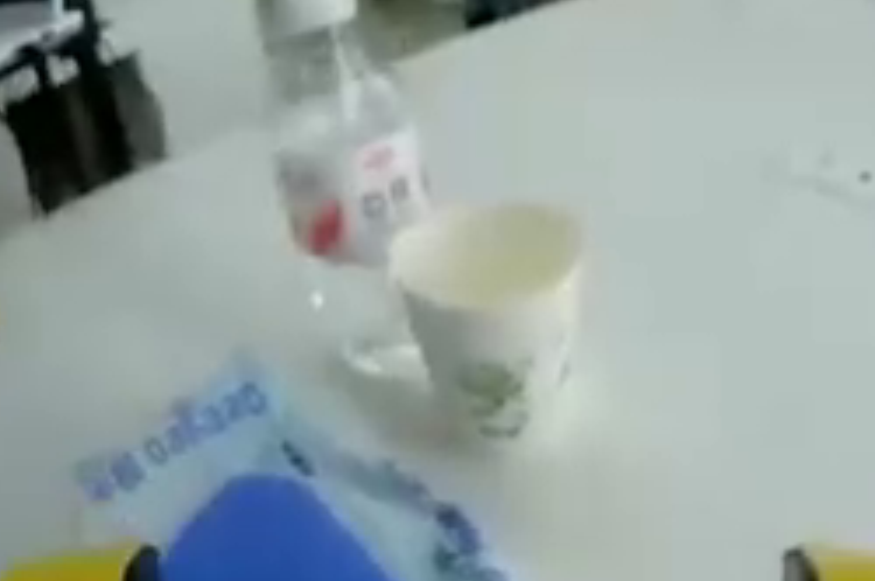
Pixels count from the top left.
### Numbering the items starting from the image's right edge, which gets number 1, the bottle at x=351, y=162 or the white paper cup?
The white paper cup.

### To avoid crossing, the arm entering from the image's right edge should take which object, the bottle at x=351, y=162 or the white paper cup?
The white paper cup.

